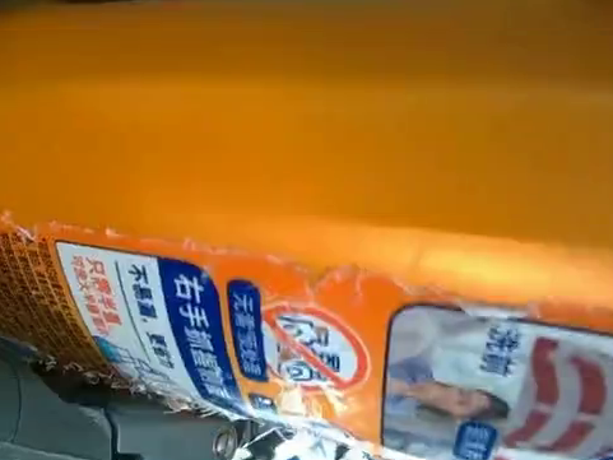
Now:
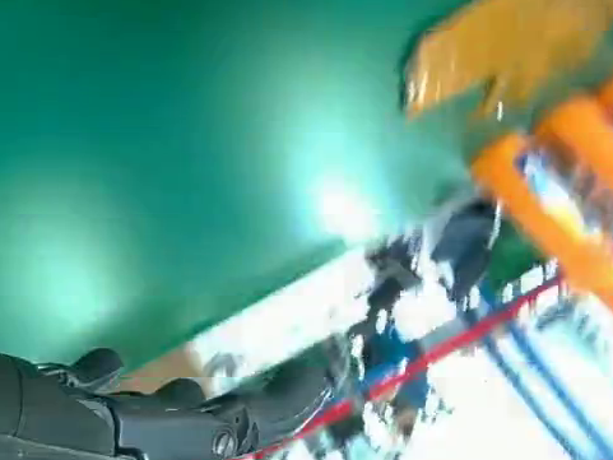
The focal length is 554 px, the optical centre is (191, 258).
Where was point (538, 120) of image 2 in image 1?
hidden
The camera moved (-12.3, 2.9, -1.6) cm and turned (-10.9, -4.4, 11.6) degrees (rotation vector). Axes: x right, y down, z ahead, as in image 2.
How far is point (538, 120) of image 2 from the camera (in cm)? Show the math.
In image 1: hidden, so can't triangulate
Estimated depth ~ 78.1 cm
